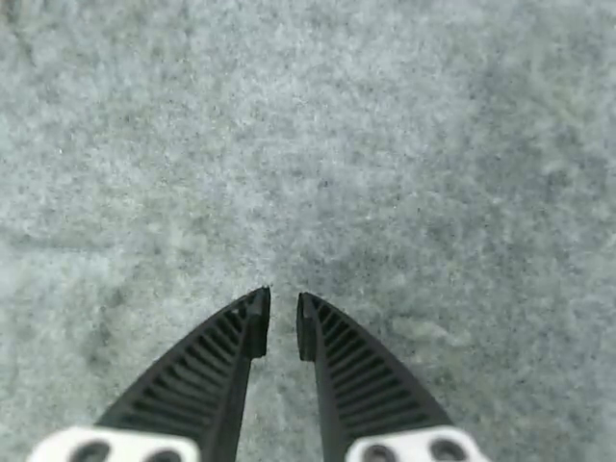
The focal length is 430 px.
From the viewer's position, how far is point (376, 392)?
0.331 feet

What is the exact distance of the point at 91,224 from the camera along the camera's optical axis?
0.17 m

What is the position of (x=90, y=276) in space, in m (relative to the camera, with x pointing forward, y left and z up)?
(0.161, 0.084, -0.017)

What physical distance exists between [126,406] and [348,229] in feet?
0.31

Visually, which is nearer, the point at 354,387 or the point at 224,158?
the point at 354,387

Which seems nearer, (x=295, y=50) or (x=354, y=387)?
(x=354, y=387)

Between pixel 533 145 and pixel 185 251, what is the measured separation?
0.435 feet

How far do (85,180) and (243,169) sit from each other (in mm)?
61

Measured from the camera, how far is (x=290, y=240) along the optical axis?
0.523ft

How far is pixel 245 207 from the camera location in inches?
6.36

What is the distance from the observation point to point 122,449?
0.236ft

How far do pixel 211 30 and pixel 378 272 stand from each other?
112 millimetres

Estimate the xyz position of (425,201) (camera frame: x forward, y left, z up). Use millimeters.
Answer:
(158, -40, 11)

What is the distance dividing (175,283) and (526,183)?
0.13 metres

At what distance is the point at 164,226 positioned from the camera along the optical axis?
16.3 cm

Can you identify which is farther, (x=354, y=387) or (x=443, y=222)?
(x=443, y=222)

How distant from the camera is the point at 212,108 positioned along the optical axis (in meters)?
0.17

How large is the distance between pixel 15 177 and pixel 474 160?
17.3cm

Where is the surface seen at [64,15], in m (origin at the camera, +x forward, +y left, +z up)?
(0.171, 0.100, 0.085)

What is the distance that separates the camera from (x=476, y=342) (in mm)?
153

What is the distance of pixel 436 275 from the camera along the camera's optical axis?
15.6cm
